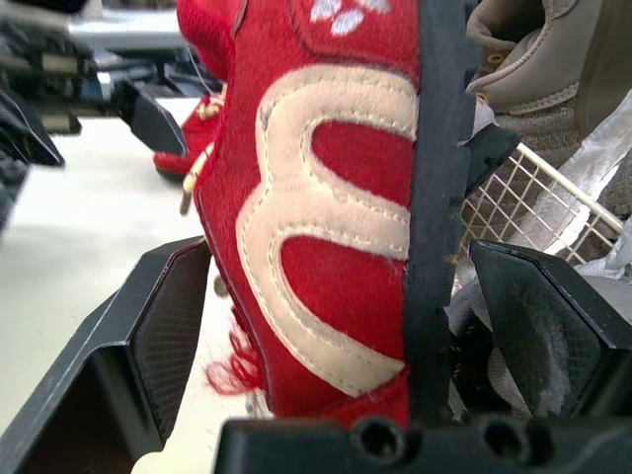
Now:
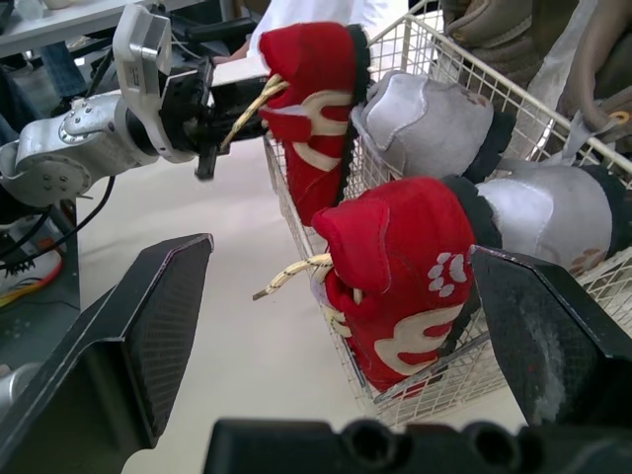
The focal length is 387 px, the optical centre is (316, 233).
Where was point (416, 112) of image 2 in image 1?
hidden
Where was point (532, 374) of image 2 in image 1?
on the gripper
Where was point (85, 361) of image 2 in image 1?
on the gripper
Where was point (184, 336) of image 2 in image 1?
on the gripper
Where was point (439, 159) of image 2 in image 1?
hidden
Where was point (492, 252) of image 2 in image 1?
on the gripper
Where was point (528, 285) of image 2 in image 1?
on the gripper
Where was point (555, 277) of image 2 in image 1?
on the gripper
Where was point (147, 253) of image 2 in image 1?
on the gripper
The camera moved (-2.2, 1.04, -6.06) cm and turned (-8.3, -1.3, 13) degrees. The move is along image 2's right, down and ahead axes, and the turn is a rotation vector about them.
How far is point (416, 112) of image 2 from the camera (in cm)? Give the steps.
Same point in image 1: hidden, so can't triangulate
Estimated depth: about 19.5 cm
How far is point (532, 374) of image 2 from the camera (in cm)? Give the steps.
Same point in image 1: it moves with the camera, so can't triangulate
Estimated depth: about 7.5 cm
